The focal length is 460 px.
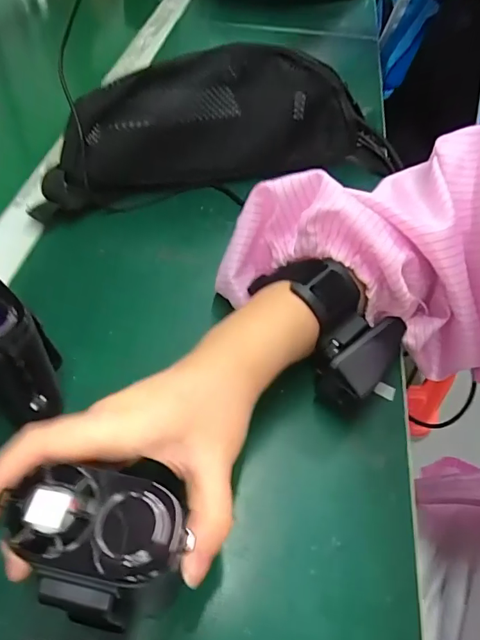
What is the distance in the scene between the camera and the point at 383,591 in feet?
0.745

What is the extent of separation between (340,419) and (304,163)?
28.5 cm

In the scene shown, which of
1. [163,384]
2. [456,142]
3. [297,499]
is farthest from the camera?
[456,142]

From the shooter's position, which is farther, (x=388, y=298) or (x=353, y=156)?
(x=353, y=156)

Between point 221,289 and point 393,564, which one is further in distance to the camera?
point 221,289

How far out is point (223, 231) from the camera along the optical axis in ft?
1.338

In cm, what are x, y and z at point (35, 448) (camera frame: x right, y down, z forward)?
(-8.3, 5.3, 17.8)

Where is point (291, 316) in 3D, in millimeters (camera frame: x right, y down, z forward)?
(28, 0, 268)

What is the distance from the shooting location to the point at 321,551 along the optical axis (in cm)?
23.6

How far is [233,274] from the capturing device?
31.9cm

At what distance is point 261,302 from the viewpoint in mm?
280

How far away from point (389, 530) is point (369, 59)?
79.0 cm

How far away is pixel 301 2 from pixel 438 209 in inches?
26.43

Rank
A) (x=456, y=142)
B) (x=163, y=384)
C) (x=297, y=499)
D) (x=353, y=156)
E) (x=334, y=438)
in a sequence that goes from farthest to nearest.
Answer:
(x=353, y=156), (x=456, y=142), (x=334, y=438), (x=297, y=499), (x=163, y=384)

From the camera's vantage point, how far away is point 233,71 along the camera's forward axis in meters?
0.408

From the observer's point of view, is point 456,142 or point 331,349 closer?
point 331,349

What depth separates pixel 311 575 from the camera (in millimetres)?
228

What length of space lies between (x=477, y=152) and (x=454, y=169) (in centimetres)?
1.5

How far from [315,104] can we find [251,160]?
0.074m

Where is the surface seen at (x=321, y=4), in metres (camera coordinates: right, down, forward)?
(0.130, -0.512, 0.819)

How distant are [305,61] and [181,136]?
4.97 inches

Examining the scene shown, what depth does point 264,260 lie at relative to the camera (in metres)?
0.345

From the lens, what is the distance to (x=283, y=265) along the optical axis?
0.311 m
